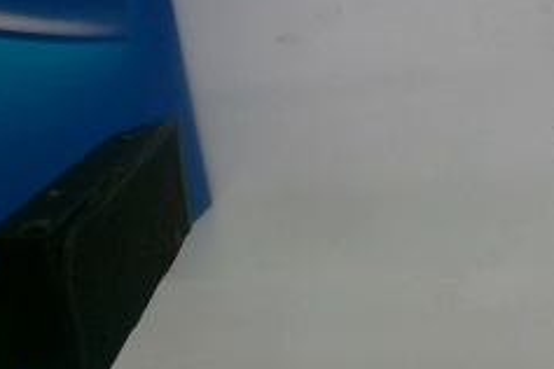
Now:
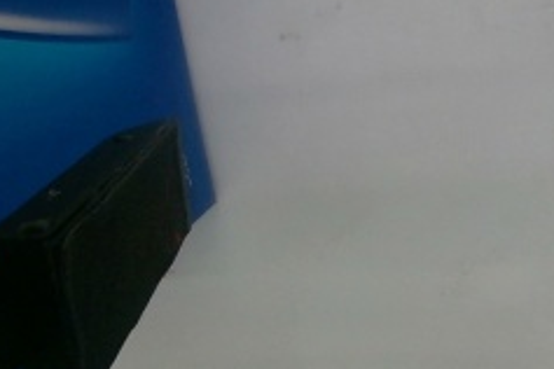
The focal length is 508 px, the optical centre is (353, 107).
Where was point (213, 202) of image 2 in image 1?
[210, 203]
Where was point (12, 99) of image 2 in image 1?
[10, 100]
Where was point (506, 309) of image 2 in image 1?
[502, 313]
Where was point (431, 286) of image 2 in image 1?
[428, 290]
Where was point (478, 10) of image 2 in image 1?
[477, 14]
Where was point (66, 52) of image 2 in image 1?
[64, 53]
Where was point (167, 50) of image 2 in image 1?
[164, 51]
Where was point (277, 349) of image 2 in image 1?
[271, 354]
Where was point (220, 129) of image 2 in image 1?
[217, 132]
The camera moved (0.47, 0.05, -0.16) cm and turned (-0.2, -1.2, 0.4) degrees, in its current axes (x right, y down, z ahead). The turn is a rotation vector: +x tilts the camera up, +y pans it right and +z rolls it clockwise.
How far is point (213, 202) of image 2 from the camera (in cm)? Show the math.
Match in image 1: (210, 203)
Lens distortion: small
Corrected for the turn = (210, 203) rotated by (0.2, 1.2, -0.4) degrees = (222, 202)
Parallax in x = 222 - 213 = 9 px, too small to triangulate
Estimated depth: about 26.9 cm
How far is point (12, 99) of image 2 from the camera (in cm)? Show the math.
Match in image 1: (10, 100)
Lens distortion: small
Corrected for the turn = (10, 100) rotated by (0.2, 1.2, -0.4) degrees = (25, 101)
Parallax in x = 25 - 12 = 13 px
Pixels from centre = 25 - 353 = -328 px
Depth = (focal length * move right - pixels from centre * move ahead) / parallax = (508 * 0.47 - (-328) * (-0.16)) / 13 = (238.76 - 52.48) / 13 = 186.28 / 13 = 14.3 cm
